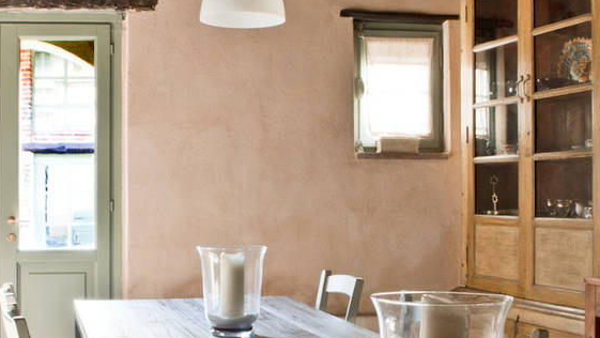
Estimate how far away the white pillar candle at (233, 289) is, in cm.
239.6
